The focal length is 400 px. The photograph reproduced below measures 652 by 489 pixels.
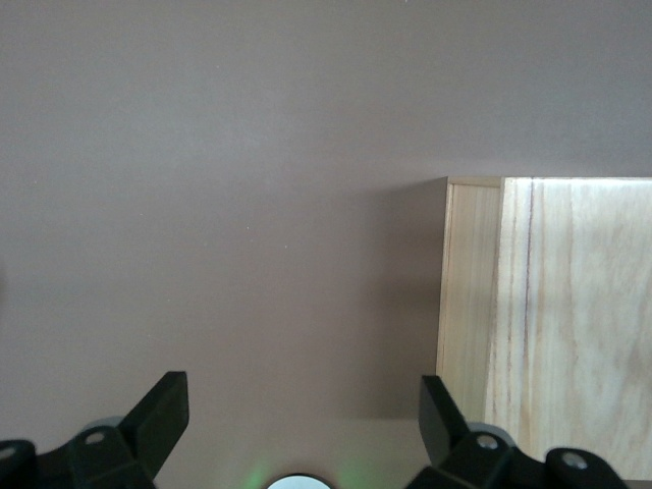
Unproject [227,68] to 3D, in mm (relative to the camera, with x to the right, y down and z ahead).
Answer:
(-150, -266, 581)

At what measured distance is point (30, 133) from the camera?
60.2 centimetres

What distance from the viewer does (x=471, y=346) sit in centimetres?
49.1

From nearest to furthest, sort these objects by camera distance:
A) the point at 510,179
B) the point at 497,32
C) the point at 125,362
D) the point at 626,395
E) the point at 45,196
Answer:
the point at 510,179 < the point at 626,395 < the point at 497,32 < the point at 45,196 < the point at 125,362

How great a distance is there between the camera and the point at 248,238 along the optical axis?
0.623m

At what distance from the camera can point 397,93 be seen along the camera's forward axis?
1.912 feet

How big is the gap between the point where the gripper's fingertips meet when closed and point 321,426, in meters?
0.565

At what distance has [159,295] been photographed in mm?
641

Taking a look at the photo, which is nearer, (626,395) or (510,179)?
(510,179)

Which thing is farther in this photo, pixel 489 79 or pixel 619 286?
pixel 489 79

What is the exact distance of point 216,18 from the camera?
0.569 metres

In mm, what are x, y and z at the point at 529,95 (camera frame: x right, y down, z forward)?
(296, -228, 580)

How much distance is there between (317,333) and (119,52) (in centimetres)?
52.3

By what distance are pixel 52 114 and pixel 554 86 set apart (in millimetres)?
756

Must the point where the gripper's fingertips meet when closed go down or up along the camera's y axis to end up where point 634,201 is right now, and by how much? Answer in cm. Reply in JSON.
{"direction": "up", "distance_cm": 11.1}

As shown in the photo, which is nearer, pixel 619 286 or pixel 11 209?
pixel 619 286

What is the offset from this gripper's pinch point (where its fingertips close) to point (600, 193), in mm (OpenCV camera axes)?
(285, -119, 231)

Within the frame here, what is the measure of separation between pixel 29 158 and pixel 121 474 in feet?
2.289

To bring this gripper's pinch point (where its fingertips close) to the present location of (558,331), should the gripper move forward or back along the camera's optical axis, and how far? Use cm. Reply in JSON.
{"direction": "forward", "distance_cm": 25.8}

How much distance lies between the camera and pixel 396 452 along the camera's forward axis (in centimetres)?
68.1

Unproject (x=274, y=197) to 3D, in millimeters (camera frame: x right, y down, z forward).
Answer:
(-84, -80, 611)

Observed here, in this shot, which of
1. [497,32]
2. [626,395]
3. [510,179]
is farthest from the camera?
[497,32]

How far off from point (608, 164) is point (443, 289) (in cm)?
31.3

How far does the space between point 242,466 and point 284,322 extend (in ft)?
0.911

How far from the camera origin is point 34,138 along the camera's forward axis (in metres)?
0.603

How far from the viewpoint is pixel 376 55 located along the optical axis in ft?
1.884

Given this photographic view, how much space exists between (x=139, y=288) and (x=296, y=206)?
29.2cm
